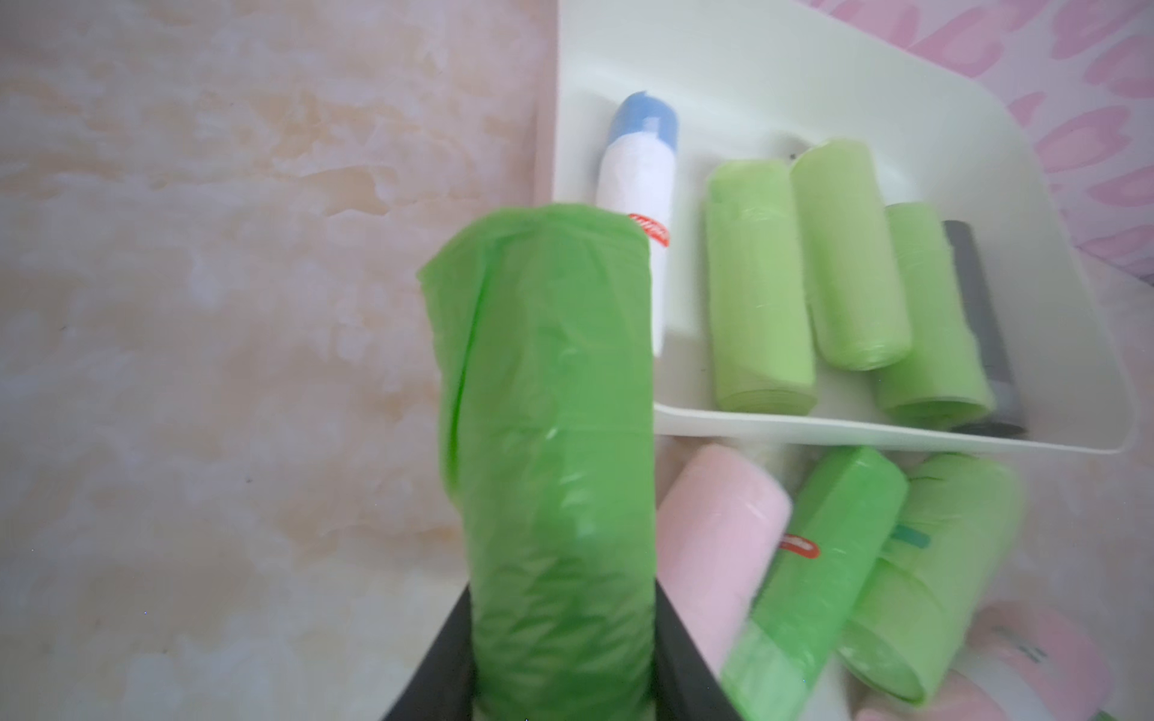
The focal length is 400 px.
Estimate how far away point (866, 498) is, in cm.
20.5
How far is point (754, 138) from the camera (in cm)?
31.7
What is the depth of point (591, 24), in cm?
25.6
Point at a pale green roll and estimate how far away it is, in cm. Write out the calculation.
Pixel: (855, 291)
Opposite edges: (827, 143), (870, 369)
Size in the image = √((870 - 827)² + (369 - 143)²) = 230 px
Actual size ≈ 15.0 cm
Depth = focal length · actual size / size in the image = 400 · 15.0 / 230 = 26.1 cm
